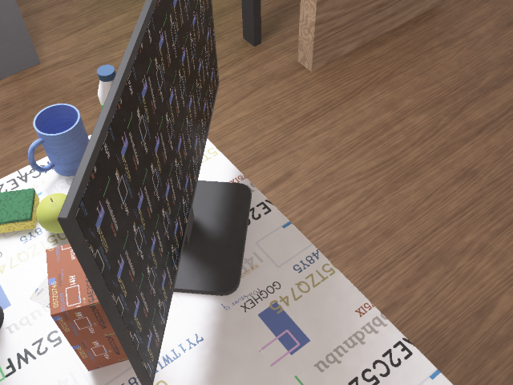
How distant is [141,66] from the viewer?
0.541m

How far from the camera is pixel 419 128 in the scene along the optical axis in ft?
6.376

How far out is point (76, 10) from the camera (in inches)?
96.29

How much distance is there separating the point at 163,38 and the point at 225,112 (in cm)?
140.5

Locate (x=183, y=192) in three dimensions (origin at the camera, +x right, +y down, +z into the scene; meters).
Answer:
(-0.103, -0.001, 0.779)

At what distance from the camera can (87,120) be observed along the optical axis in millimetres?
2000

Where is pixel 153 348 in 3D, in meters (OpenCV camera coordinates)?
(-0.124, 0.188, 0.664)

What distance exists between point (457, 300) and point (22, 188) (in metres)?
1.154

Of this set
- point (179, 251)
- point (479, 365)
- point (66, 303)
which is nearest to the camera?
point (66, 303)

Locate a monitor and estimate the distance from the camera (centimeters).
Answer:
[156,184], 62.8 centimeters

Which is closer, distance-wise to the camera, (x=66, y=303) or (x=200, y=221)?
(x=66, y=303)

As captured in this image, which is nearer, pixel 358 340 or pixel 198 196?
pixel 358 340

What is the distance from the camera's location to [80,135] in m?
0.954

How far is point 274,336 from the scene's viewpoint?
31.41 inches

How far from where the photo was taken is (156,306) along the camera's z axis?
2.186 ft

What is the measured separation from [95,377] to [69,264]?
189mm

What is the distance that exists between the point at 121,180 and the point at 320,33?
1.669 meters

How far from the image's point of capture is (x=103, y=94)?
37.73 inches
